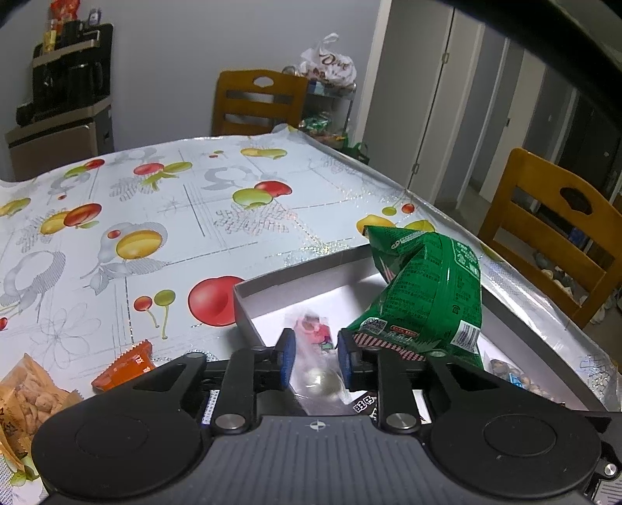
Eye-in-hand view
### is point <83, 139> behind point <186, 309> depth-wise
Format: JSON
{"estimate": true}

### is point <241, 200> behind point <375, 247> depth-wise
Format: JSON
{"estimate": true}

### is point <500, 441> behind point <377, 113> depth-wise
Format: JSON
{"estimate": false}

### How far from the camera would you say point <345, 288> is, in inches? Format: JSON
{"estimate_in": 10.1}

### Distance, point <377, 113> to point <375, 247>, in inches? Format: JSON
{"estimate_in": 104.6}

